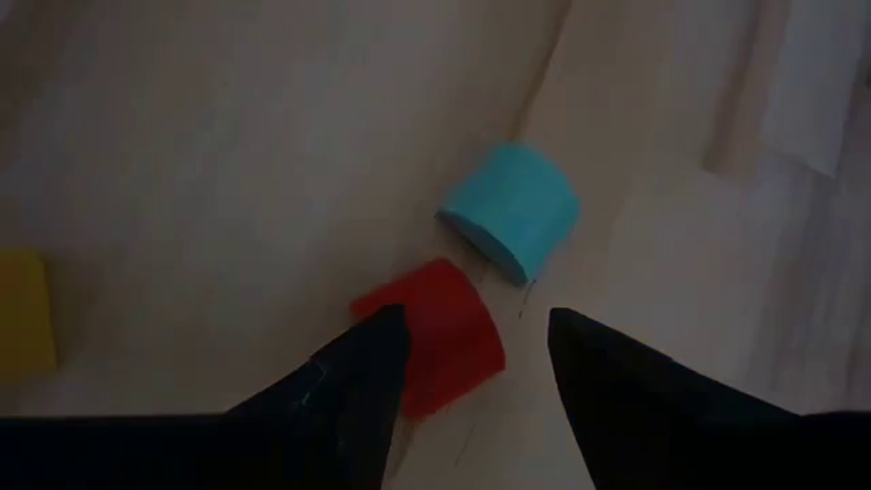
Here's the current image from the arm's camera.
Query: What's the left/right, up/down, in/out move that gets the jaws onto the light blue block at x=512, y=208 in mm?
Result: You'd move 9 millimetres right, 23 millimetres up and 23 millimetres forward.
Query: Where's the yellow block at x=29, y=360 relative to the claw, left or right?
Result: I'd say left.
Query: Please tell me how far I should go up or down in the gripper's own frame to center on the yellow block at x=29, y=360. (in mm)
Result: Approximately 5 millimetres down.
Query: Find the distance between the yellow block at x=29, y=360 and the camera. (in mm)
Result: Its depth is about 103 millimetres.
